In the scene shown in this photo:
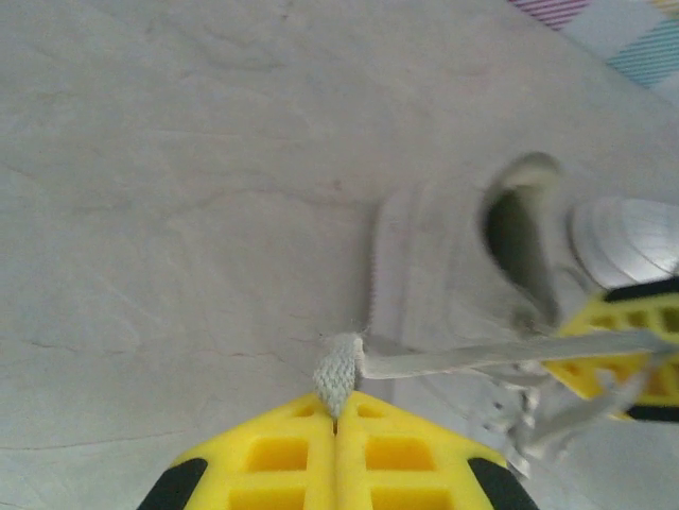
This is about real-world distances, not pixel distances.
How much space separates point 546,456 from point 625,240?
0.709ft

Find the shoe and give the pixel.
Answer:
[446,266]

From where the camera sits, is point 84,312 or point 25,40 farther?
point 25,40

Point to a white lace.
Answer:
(342, 369)

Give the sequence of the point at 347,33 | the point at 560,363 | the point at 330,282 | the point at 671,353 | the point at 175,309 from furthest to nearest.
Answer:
1. the point at 347,33
2. the point at 330,282
3. the point at 175,309
4. the point at 560,363
5. the point at 671,353

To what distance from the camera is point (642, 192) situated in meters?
0.516

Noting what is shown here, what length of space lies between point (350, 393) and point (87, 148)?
26.2cm

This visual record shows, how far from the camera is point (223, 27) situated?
0.331 m

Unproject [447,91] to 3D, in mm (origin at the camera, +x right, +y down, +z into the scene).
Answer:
(115, -165, 418)

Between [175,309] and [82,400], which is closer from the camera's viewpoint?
[82,400]

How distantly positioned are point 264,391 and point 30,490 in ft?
0.427

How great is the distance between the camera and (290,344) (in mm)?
287

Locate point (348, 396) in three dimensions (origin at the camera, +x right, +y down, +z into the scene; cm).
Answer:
(0.3, 2.8, 8.4)

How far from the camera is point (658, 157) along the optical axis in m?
0.553

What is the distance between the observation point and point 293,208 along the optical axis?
1.033 ft

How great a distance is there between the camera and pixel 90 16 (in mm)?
290

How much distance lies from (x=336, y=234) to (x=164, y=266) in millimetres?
127

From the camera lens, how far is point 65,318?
0.780 feet

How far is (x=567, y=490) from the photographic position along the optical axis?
351 mm
